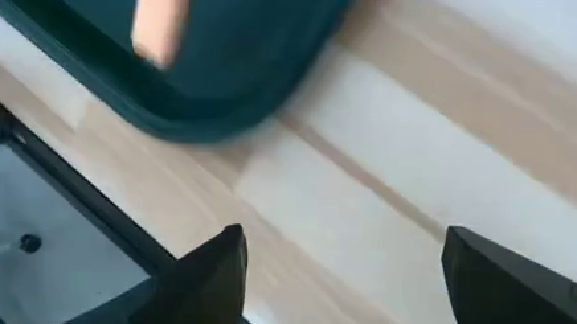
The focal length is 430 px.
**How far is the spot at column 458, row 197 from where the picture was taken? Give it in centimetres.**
18.1 centimetres

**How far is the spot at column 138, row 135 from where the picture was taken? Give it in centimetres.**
24.3 centimetres

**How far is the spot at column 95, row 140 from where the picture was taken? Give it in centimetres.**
25.6 centimetres

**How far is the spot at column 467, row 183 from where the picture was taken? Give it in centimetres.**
17.9 centimetres

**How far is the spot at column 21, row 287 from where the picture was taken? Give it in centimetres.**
165.9 centimetres

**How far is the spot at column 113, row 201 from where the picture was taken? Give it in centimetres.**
25.9 centimetres

